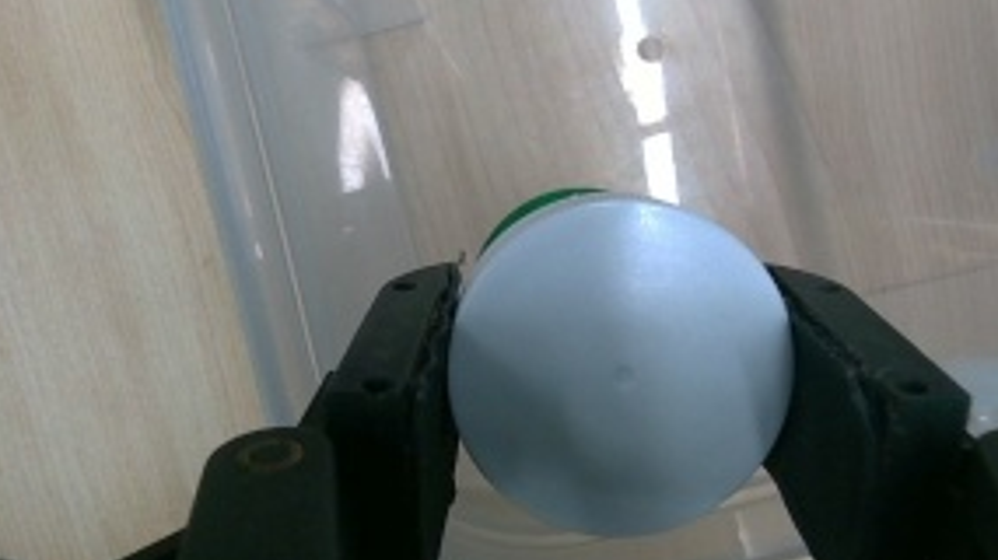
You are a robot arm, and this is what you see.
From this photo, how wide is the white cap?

39 millimeters or so.

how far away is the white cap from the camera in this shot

I'd say 85 millimeters.

